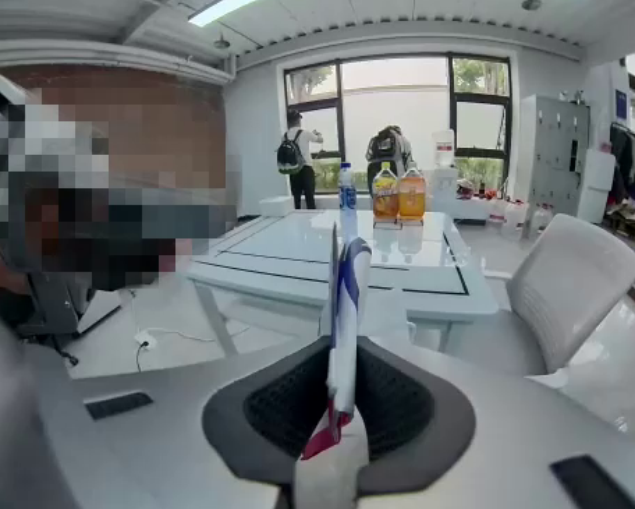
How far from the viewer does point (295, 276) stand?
45.8 cm

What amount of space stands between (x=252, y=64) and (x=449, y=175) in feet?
11.35

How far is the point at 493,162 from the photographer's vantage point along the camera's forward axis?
2414 millimetres

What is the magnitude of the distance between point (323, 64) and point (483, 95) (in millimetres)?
2523

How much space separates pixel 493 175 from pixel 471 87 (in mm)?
1408

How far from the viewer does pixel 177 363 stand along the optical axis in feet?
3.85

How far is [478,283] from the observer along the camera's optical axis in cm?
33.6

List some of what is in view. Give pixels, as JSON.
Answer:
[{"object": "wrapper", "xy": [343, 306]}]

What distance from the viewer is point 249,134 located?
3.27 m

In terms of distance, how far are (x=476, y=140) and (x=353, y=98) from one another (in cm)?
203.8

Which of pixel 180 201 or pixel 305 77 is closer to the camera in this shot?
pixel 180 201

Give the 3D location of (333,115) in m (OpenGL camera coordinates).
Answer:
(0.211, 2.216, -2.944)

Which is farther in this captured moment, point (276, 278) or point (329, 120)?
point (329, 120)

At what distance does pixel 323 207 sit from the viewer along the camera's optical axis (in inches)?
136.21

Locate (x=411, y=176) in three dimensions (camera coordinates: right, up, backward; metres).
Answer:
(0.330, 0.276, -0.668)

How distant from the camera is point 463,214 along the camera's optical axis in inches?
101.62

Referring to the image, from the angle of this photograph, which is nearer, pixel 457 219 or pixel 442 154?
pixel 442 154

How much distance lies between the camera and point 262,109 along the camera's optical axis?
3.01 meters
